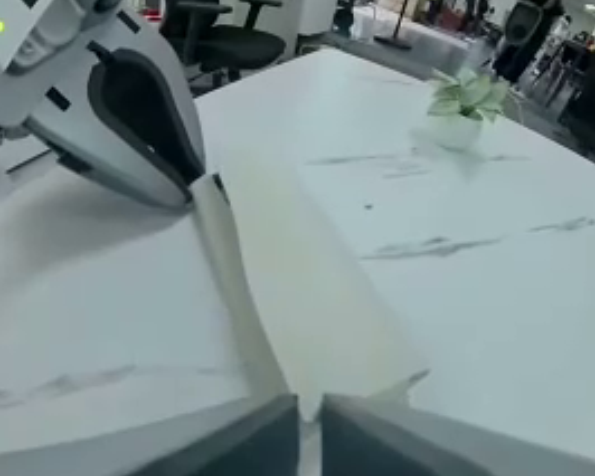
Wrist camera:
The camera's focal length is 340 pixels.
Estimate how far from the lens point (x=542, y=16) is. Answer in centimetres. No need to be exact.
252 centimetres

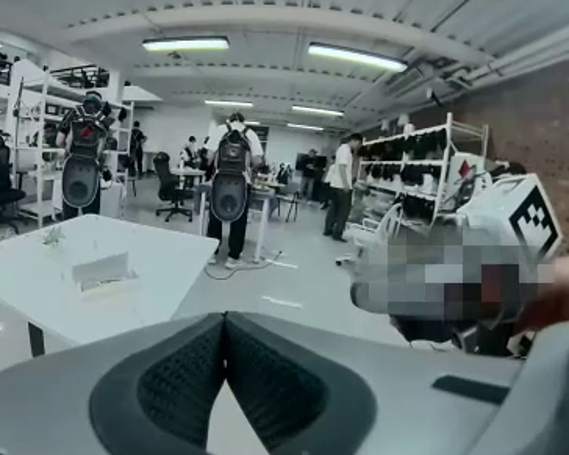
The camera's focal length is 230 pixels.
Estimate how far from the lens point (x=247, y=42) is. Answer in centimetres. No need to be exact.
297 centimetres

